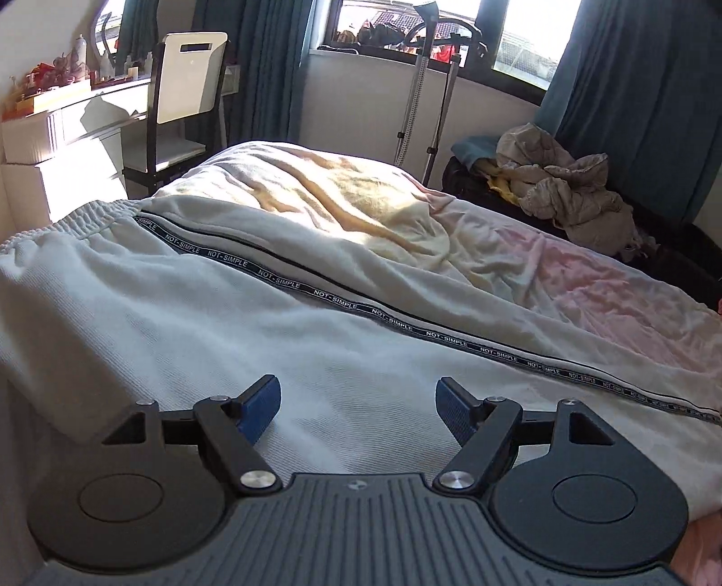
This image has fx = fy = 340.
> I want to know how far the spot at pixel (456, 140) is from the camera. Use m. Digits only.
1.456
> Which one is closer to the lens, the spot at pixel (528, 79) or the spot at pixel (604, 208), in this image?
spot at pixel (604, 208)
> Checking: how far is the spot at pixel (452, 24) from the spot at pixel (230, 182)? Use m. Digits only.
1.154
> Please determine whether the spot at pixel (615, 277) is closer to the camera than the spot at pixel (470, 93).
Yes.
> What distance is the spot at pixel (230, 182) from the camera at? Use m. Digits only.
0.423
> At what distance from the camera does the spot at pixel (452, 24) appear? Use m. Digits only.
0.925
